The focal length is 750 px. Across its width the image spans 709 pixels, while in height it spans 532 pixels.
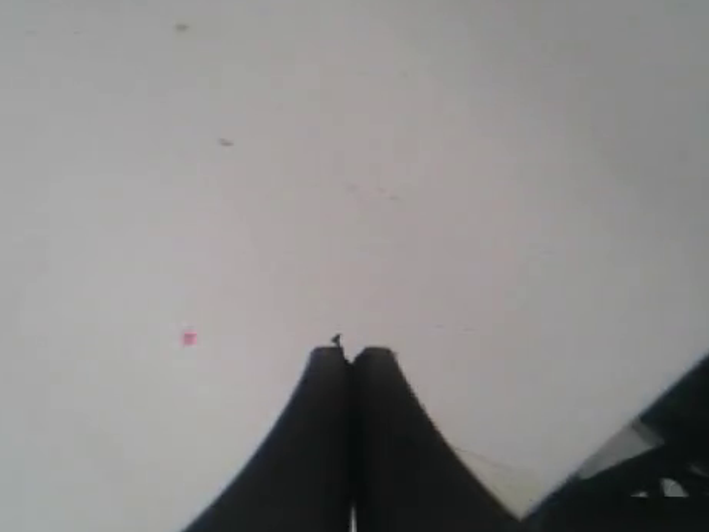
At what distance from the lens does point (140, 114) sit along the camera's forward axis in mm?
330

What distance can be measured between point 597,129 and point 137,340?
0.714 feet

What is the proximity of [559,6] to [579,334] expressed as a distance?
137 millimetres

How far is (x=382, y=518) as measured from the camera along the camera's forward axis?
0.076m

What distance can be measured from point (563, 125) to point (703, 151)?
57mm

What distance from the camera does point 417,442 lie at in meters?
0.090

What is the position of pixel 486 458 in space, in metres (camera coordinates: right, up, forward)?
(0.056, -0.081, 0.331)

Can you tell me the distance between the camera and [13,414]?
0.345 metres

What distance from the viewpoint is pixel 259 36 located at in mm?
323

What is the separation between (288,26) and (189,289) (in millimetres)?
123

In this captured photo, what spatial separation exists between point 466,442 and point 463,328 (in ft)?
0.158

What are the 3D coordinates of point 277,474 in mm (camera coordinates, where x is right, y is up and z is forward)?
(-8, -22, 83)

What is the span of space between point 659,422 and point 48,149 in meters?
0.287

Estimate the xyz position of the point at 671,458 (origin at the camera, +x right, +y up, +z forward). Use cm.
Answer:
(13.6, -8.2, 33.8)

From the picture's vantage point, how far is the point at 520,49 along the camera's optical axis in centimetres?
31.4

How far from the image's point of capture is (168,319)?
336 millimetres

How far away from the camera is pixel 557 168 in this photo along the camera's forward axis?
0.317 meters

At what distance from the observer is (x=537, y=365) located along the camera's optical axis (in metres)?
0.326
